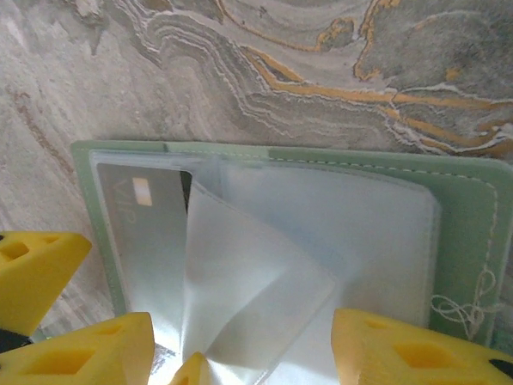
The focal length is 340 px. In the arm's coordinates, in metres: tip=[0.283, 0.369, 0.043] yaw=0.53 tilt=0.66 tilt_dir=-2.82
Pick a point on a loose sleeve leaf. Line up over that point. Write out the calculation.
Loose sleeve leaf: at (247, 293)
Where the gripper would land: (279, 293)
Gap right in the image ~ -0.012 m
Gap up in the image ~ -0.003 m
Image right, in the arm's axes = (cos(yaw), sin(yaw)) = (cos(0.53), sin(0.53)) = (0.863, 0.506)
Image up, in the arm's axes = (-sin(yaw), cos(yaw)) = (-0.506, 0.863)
Move = gap right * image right + gap up * image up = -0.012 * (0.863, 0.506) + (-0.003) * (-0.506, 0.863) = (-0.009, -0.009) m
Goal = tip + move = (0.283, 0.369) + (-0.009, -0.009) = (0.274, 0.360) m
Length of the move = sqrt((-0.009)**2 + (-0.009)**2) = 0.013 m
Lined up before the move (within 0.02 m)? 0.013 < 0.02, so yes
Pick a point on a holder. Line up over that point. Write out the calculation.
Holder: at (470, 216)
Where the gripper would land: (279, 293)
Gap right in the image ~ 0.046 m
Gap up in the image ~ 0.035 m
Image right, in the arm's axes = (cos(yaw), sin(yaw)) = (cos(0.53), sin(0.53)) = (0.863, 0.506)
Image up, in the arm's axes = (-sin(yaw), cos(yaw)) = (-0.506, 0.863)
Move = gap right * image right + gap up * image up = 0.046 * (0.863, 0.506) + 0.035 * (-0.506, 0.863) = (0.022, 0.053) m
Goal = tip + move = (0.283, 0.369) + (0.022, 0.053) = (0.305, 0.422) m
Length of the move = sqrt(0.022**2 + 0.053**2) = 0.057 m
Lined up before the move (within 0.02 m)? 0.057 >= 0.02, so no
